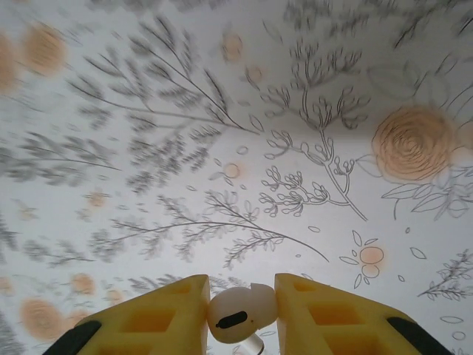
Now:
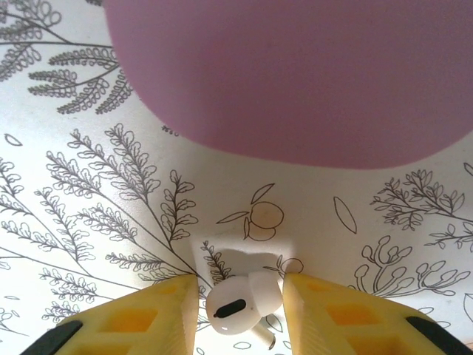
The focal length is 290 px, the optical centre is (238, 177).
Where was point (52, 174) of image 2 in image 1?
[132, 49]
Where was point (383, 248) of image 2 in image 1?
[301, 48]
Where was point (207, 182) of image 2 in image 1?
[200, 31]
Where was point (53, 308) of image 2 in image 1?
[133, 142]
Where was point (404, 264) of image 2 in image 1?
[318, 55]
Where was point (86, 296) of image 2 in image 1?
[149, 128]
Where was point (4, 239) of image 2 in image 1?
[110, 96]
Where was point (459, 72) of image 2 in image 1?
out of view
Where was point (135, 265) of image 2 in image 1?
[173, 96]
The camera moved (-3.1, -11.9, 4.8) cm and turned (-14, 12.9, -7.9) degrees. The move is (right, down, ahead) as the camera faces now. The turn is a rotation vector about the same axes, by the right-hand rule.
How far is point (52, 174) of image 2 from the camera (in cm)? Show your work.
Match in image 1: (132, 49)
Lens distortion: small
Without the rotation = (132, 49) rotated by (14, -12.9, 7.9) degrees = (53, -97)
Shift in y = -97 - 174 = -271 px
Pixels from centre = -97 - 177 = -274 px
Depth = (focal length * move down - pixels from centre * move ahead) / shift = (290 * (-11.9) - (-274) * 4.8) / (-271) = (-3451 - (-1315.2)) / (-271) = -2135.8 / (-271) = 7.9 cm
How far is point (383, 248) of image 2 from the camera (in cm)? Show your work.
Match in image 1: (301, 48)
Lens distortion: small
Without the rotation = (301, 48) rotated by (14, -12.9, 7.9) degrees = (263, -36)
Shift in y = -36 - 248 = -284 px
Pixels from centre = -36 - 177 = -213 px
Depth = (focal length * move down - pixels from centre * move ahead) / shift = (290 * (-11.9) - (-213) * 4.8) / (-284) = (-3451 - (-1022.4)) / (-284) = -2428.6 / (-284) = 8.6 cm
